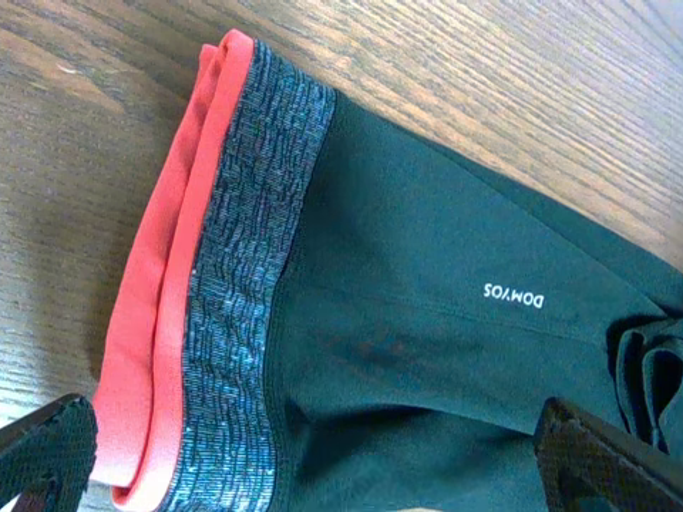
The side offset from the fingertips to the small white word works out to 10.0 centimetres to the right.
